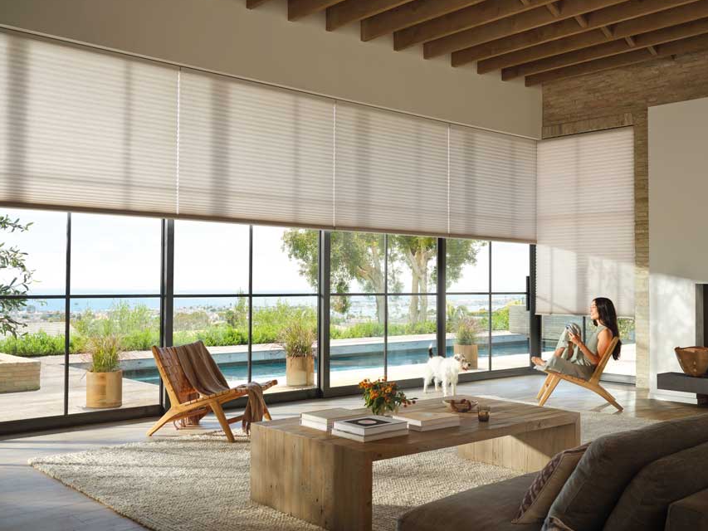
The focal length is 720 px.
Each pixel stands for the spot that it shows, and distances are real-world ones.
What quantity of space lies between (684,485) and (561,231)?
745cm

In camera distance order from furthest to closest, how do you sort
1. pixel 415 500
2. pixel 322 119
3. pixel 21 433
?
pixel 322 119 > pixel 21 433 > pixel 415 500

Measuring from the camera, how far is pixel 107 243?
1842 centimetres

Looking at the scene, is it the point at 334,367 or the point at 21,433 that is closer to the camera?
the point at 21,433

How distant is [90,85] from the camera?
18.8 ft

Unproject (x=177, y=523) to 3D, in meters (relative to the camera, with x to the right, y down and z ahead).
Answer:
(-0.89, 1.30, 3.63)

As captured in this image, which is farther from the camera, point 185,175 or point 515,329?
point 515,329

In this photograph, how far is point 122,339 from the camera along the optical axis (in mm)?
6895

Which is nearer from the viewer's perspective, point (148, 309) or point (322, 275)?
point (322, 275)

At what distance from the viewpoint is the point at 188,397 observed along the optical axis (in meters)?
5.81

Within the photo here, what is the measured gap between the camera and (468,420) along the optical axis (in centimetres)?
439

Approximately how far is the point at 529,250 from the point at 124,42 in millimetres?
5901

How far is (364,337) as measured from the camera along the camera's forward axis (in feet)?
36.8

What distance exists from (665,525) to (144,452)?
3.97 metres

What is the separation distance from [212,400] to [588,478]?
3.85 metres

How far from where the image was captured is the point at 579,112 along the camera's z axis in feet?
29.5

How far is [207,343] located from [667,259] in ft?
29.4

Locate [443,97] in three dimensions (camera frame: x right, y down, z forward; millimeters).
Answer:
(1022, -1916, 8225)

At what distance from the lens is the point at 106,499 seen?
4007 millimetres

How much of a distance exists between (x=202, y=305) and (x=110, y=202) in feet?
32.6

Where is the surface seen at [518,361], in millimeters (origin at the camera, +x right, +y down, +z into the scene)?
(2222, 1297, 9748)

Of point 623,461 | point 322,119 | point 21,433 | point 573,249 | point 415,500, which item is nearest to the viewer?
point 623,461

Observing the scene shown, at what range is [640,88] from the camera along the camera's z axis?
845 centimetres
